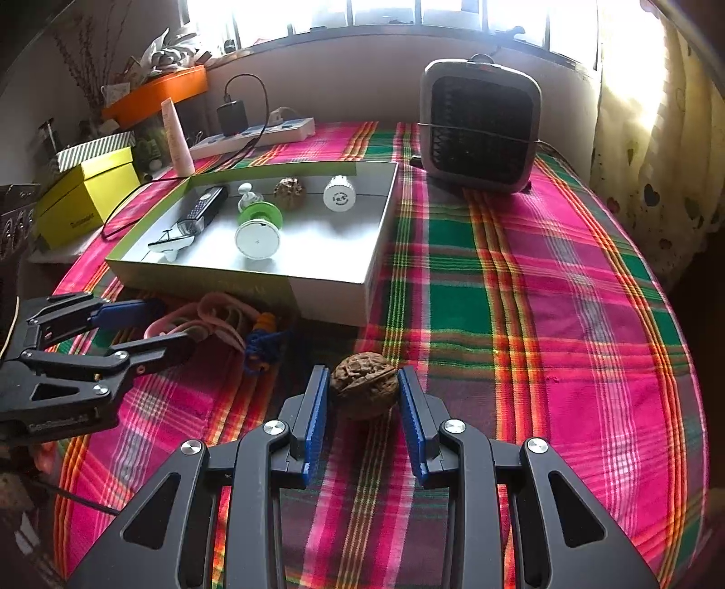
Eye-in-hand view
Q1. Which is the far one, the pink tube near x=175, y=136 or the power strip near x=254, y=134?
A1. the power strip

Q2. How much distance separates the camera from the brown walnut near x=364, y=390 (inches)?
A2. about 4.2 inches

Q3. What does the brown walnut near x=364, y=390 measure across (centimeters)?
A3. about 2.7 centimeters

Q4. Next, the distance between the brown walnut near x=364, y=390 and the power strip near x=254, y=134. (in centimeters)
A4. about 47.1 centimeters

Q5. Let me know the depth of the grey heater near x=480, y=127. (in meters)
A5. about 0.197 meters

